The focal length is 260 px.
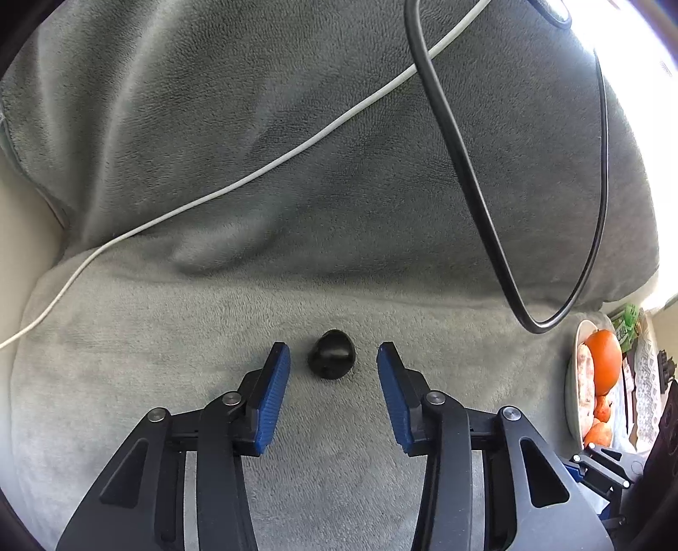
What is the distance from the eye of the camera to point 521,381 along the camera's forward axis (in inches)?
6.44

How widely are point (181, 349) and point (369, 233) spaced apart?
12.4 centimetres

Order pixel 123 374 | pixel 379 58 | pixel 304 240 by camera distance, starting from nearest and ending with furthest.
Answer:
pixel 379 58 → pixel 123 374 → pixel 304 240

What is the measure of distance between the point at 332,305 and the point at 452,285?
0.366ft

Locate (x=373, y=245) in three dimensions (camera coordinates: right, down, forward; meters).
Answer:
(0.025, -0.022, 0.162)

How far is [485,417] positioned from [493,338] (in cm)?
13.2

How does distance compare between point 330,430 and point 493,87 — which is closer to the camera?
point 493,87

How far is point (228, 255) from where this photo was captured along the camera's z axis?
0.492 ft

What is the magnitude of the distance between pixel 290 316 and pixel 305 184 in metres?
0.069

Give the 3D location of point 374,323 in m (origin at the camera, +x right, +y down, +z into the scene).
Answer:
(0.024, 0.025, 0.151)

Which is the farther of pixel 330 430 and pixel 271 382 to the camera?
pixel 330 430

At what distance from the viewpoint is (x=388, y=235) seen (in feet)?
0.512

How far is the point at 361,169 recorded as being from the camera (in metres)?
0.116

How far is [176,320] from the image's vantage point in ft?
0.379

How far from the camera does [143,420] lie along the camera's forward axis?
2.28 inches

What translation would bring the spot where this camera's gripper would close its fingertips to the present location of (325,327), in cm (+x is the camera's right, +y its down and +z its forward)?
(-0.4, -0.9, 1.1)

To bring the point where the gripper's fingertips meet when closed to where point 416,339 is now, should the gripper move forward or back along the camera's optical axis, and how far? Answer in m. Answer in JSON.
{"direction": "forward", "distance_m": 0.022}

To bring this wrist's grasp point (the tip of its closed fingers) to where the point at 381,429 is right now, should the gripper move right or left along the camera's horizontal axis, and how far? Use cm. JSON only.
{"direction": "right", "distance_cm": 2.5}

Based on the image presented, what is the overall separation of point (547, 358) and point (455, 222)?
181 millimetres

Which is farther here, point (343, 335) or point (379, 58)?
point (343, 335)

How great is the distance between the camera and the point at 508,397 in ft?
0.502

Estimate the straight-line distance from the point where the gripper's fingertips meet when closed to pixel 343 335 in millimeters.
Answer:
11

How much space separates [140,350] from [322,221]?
0.124 metres

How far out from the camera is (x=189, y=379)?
0.106 metres

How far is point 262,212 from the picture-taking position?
13.8cm

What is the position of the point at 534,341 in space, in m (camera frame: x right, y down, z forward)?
(0.189, 0.057, 0.187)

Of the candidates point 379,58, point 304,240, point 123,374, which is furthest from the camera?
point 304,240
